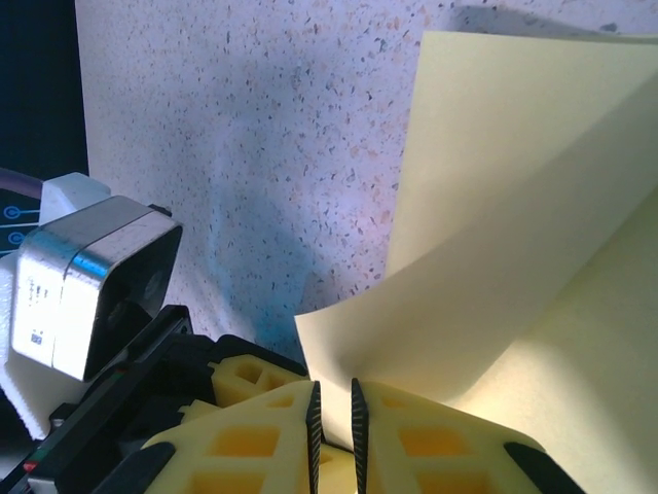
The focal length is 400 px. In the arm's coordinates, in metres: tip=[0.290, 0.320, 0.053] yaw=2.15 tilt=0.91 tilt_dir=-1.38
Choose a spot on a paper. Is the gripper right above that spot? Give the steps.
Paper: pixel (531, 151)
Going straight down, the gripper lands at: (436, 355)
Gap right in the image ≈ 0.021 m
Gap up in the image ≈ 0.056 m
Image right, in the arm's axes = (cos(yaw), sin(yaw)) = (cos(2.15), sin(2.15)) = (-0.547, 0.837)
Image up, in the arm's axes = (-sin(yaw), cos(yaw)) = (-0.837, -0.547)
Move = gap right × image right + gap up × image up = 0.021 × (-0.547, 0.837) + 0.056 × (-0.837, -0.547) = (-0.058, -0.013) m
New position = tip + move = (0.290, 0.320) + (-0.058, -0.013) = (0.232, 0.307) m
Distance to move = √((-0.058)² + (-0.013)²) = 0.059 m
Lined up (within 0.02 m)? 0.059 ≥ 0.02, so no
